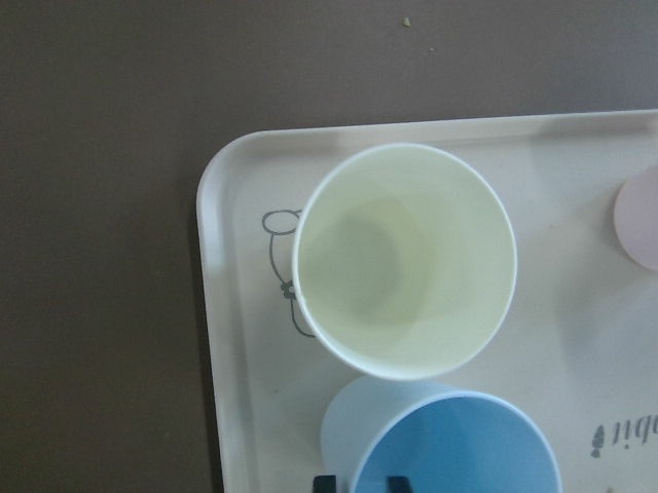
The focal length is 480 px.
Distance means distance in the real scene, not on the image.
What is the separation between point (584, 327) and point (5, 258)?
11.39 inches

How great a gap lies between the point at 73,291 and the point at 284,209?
0.337 feet

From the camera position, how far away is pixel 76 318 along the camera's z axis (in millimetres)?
216

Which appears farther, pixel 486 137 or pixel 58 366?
pixel 486 137

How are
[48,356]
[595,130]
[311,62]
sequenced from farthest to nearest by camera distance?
1. [595,130]
2. [311,62]
3. [48,356]

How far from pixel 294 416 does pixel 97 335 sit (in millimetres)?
98

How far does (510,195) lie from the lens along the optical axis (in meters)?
0.26

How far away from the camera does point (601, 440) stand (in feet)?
0.84

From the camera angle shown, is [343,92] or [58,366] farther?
[343,92]

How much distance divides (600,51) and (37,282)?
0.32 metres

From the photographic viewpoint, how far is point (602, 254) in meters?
0.27

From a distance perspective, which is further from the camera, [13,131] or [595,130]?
[595,130]

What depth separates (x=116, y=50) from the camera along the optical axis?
8.89 inches

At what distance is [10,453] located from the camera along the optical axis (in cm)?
20.8

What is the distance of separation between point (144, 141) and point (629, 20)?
282mm

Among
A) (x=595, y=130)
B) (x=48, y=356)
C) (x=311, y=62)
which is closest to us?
(x=48, y=356)

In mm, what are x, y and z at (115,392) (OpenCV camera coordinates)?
(-97, 65, 217)

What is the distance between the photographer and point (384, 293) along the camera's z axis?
0.23 metres

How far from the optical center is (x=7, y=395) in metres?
0.21

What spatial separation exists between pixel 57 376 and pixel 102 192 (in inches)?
3.35

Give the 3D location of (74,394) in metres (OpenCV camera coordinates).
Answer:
(-0.114, 0.065, 0.214)

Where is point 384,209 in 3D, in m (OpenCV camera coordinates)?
(0.026, -0.019, 0.227)

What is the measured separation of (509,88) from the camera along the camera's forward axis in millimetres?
262
